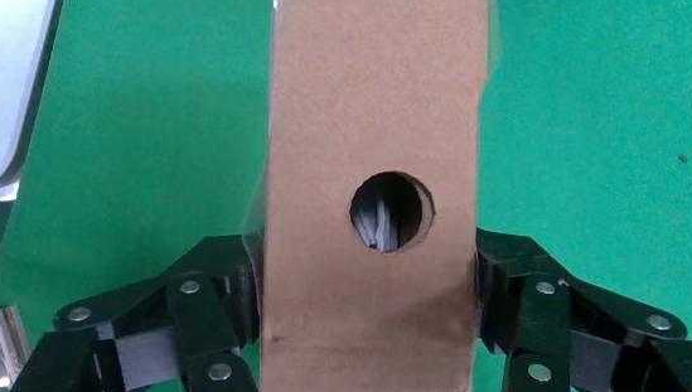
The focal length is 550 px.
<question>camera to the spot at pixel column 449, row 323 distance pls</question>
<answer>13.4 cm</answer>
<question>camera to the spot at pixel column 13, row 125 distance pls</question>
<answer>42.0 cm</answer>
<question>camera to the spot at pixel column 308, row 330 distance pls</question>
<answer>13.1 cm</answer>
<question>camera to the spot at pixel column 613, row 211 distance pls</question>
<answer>41.0 cm</answer>
